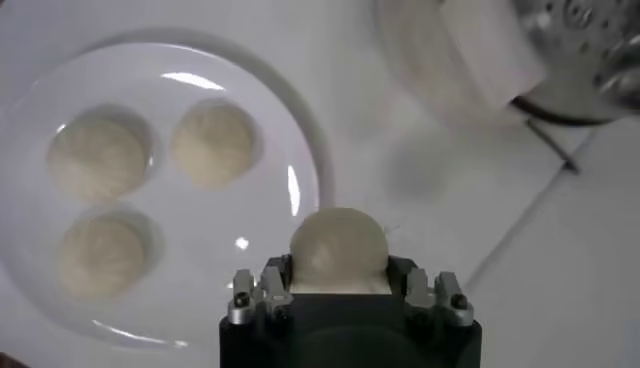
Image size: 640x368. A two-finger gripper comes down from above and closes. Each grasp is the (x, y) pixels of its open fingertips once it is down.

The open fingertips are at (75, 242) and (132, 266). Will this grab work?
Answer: No

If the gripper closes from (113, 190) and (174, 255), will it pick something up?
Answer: No

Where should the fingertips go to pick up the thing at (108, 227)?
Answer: [[69, 222], [137, 286]]

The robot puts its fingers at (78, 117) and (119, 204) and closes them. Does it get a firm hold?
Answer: Yes

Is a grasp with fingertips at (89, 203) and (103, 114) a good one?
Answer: Yes

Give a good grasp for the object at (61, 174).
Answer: [[85, 114], [113, 204]]

